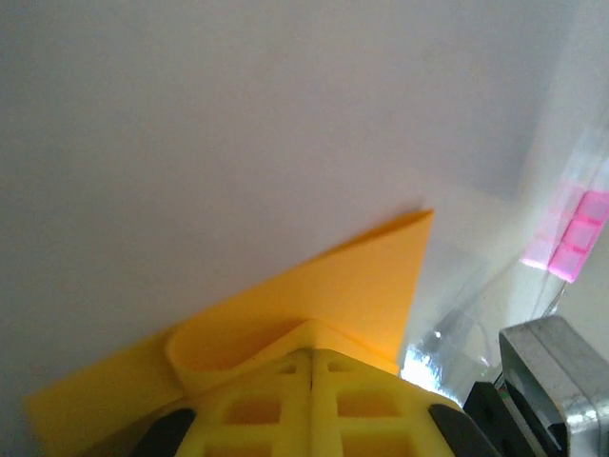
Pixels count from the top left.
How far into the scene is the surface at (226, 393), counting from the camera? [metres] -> 0.069 metres
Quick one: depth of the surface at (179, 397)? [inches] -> 2.6 inches
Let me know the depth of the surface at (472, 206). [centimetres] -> 14.0 centimetres
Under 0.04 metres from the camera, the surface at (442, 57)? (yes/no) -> No
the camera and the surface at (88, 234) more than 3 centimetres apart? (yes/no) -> Yes
